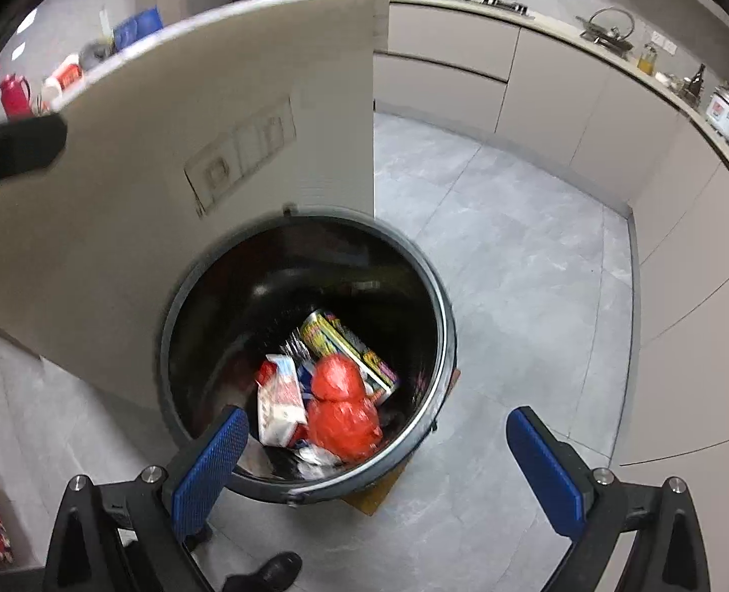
spatial distance point <289, 138> to the red bag located at <343, 405>: 0.381 metres
camera depth of point <314, 115>: 0.430 metres
bin (x, y): <439, 295>
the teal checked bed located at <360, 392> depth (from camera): Not in the image
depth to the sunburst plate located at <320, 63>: Not found
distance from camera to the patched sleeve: Not in this picture
